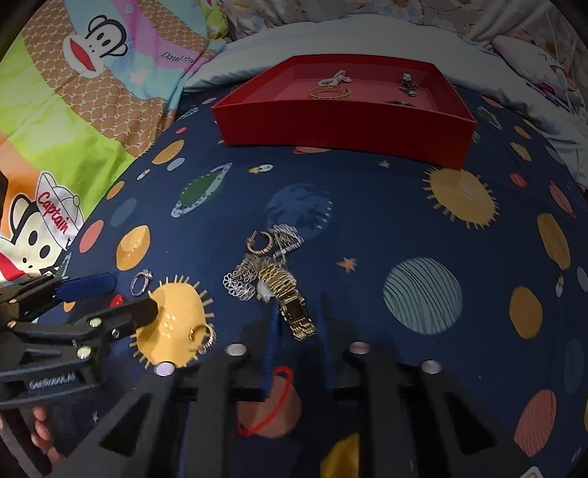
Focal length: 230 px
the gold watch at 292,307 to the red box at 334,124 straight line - 14.8 cm
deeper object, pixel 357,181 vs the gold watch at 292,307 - pixel 357,181
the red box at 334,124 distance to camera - 17.9 cm
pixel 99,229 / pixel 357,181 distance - 28.6 cm
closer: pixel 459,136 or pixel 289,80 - pixel 459,136
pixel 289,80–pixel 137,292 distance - 37.0 cm
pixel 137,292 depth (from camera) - 15.0 cm
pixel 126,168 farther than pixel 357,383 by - 27.3 cm
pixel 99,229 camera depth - 21.2 cm
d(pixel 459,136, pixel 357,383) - 18.4 cm
